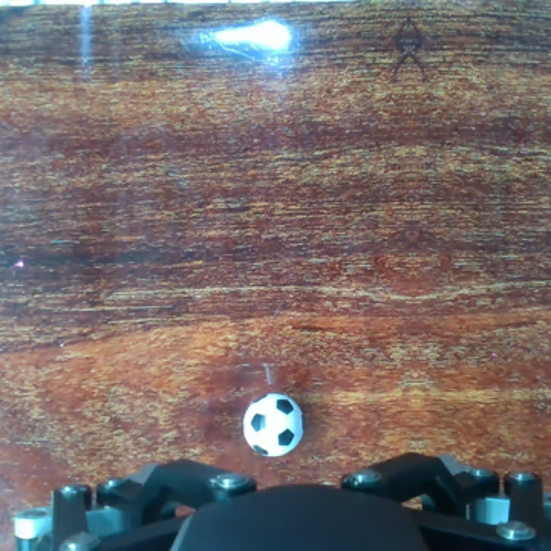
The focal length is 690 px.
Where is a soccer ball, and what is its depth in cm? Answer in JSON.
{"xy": [273, 415], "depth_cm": 39.2}
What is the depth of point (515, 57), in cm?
42.9
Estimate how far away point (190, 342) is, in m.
0.423
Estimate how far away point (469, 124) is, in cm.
42.7
